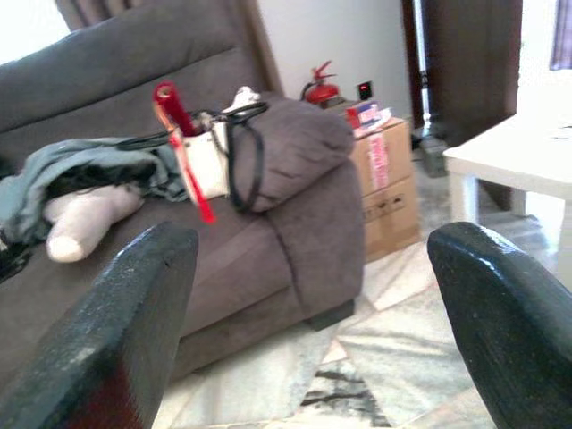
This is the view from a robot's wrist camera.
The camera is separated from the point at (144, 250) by 0.08m.
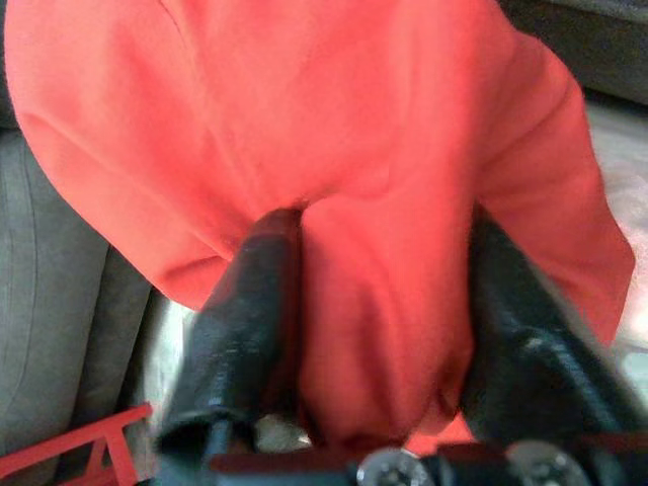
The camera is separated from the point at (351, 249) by 0.07m.
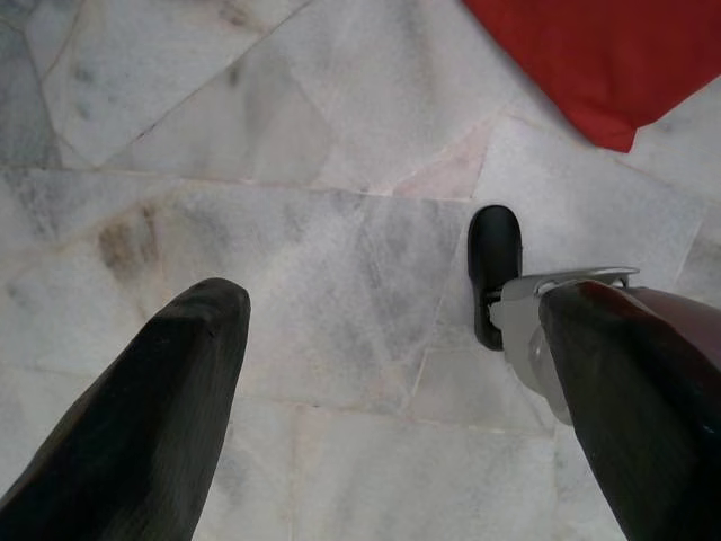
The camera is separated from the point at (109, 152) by 0.65m.
